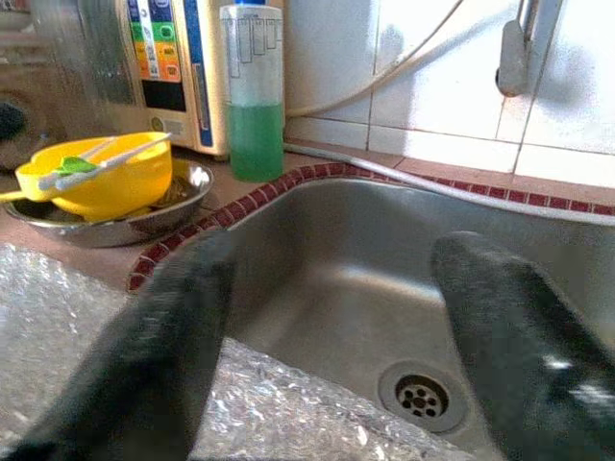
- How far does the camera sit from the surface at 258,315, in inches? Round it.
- 17 in
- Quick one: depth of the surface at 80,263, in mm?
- 281 mm
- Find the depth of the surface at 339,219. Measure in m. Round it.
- 0.50 m
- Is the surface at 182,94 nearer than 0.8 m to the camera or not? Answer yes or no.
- Yes
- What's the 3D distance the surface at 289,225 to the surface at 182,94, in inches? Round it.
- 8 in
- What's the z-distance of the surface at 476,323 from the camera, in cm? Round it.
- 8 cm
